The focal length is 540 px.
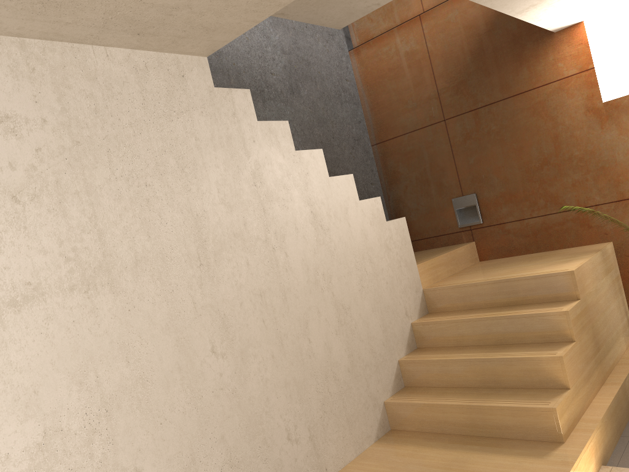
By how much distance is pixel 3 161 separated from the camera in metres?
2.00

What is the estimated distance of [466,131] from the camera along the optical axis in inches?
181

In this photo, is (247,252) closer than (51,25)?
No

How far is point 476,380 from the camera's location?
10.6 ft

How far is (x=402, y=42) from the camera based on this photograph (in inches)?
190

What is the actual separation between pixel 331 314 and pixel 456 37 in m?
2.71

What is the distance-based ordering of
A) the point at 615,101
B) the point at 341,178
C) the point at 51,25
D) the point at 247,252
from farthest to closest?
the point at 615,101 → the point at 341,178 → the point at 247,252 → the point at 51,25

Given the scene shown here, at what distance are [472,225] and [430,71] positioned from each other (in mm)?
1378

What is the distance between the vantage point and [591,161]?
4014 mm

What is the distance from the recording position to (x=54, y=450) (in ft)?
6.42

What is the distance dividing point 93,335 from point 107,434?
38 cm

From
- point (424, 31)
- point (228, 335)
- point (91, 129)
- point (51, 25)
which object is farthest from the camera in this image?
point (424, 31)

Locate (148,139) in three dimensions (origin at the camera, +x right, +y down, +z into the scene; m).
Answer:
(-0.75, -0.44, 2.47)

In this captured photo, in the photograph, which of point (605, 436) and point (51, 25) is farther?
point (605, 436)

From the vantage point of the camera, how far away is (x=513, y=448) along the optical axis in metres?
2.78

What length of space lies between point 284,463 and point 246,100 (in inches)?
75.0

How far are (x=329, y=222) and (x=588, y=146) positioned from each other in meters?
2.13

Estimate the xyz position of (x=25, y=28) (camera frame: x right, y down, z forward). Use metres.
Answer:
(-1.09, -0.78, 2.06)

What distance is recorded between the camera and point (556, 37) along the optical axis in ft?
13.2

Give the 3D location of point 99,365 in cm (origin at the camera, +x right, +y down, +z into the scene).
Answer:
(-84, 51, 213)

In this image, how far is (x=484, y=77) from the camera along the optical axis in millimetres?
4417

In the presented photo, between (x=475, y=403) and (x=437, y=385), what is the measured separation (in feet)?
1.40

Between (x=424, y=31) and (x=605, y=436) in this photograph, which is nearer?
(x=605, y=436)
